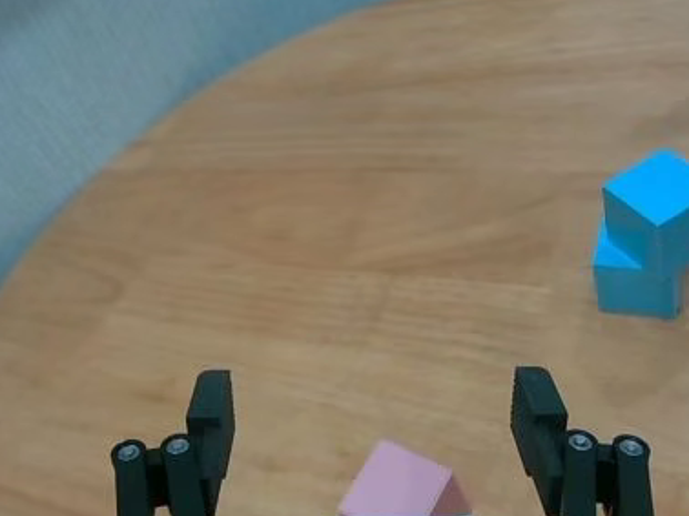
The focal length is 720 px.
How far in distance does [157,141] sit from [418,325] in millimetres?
294

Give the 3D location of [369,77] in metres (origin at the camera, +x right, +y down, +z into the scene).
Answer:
(0.017, -0.128, 0.497)

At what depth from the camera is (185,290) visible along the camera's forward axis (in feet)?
1.335

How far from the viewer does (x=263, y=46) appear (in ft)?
2.063

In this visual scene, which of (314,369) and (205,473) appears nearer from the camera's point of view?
(205,473)

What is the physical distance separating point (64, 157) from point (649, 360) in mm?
411

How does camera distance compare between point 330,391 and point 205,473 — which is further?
point 330,391

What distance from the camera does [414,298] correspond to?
346 mm

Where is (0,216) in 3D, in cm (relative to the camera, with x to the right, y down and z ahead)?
(-23.8, -2.9, 48.8)

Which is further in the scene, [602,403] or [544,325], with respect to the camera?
[544,325]

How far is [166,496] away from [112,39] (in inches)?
17.68

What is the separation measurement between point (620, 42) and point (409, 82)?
0.438 feet

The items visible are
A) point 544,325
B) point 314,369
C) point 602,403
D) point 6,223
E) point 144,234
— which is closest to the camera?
point 602,403

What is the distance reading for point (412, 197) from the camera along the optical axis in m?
0.395

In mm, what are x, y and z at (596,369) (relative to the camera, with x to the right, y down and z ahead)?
(100, 43, 290)

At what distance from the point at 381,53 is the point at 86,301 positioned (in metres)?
0.266

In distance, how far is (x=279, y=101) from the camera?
51.7 centimetres

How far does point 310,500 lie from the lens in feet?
0.961

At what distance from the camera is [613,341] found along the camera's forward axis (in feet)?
0.968

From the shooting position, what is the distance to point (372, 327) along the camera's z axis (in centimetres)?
34.3

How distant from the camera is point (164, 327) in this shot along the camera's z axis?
1.287 ft

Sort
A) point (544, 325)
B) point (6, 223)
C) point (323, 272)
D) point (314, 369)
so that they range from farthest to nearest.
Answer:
point (6, 223)
point (323, 272)
point (314, 369)
point (544, 325)

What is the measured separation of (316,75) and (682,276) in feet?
1.015
